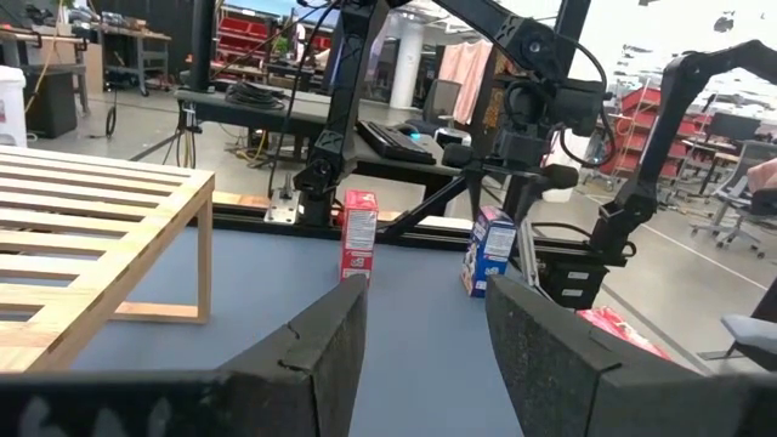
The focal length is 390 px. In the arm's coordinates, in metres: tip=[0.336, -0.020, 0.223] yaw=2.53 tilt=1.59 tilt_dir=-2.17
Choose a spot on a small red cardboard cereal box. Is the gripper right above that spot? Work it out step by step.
Small red cardboard cereal box: at (359, 205)
Where the gripper would land: below the picture
Offset right in the picture ≈ -0.038 m
Offset up in the picture ≈ 0.394 m
Picture right, in the arm's axes = (cos(yaw), sin(yaw)) = (cos(2.53), sin(2.53)) = (-0.819, 0.574)
Picture up, in the arm's axes = (-sin(yaw), cos(yaw)) = (-0.574, -0.819)
Move = offset right · picture right + offset up · picture up = -0.038 · (-0.819, 0.574) + 0.394 · (-0.574, -0.819) = (-0.195, -0.344) m
Goal = tip + move = (0.336, -0.020) + (-0.195, -0.344) = (0.141, -0.364) m
Distance to move = √((-0.195)² + (-0.344)²) = 0.395 m
Lined up (within 0.02 m)? 0.395 ≥ 0.02, so no
